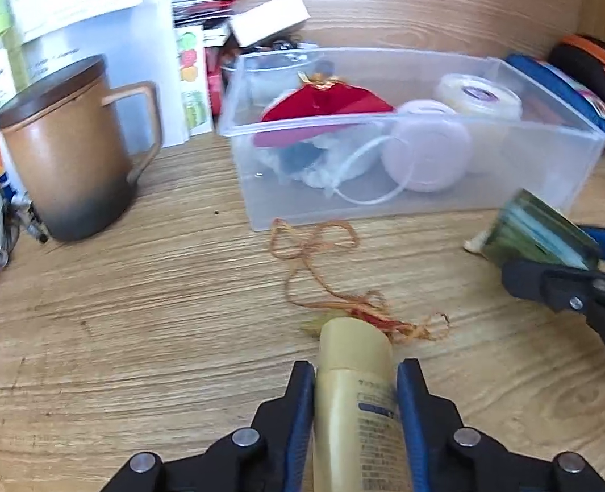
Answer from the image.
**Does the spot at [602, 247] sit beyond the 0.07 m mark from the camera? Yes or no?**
Yes.

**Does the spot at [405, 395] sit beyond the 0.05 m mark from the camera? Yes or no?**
Yes.

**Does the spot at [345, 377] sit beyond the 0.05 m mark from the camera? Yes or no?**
Yes.

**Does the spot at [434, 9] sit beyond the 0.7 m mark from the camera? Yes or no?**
No.

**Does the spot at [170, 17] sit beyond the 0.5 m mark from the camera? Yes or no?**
No.

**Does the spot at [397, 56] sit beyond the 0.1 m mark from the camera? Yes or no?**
Yes.

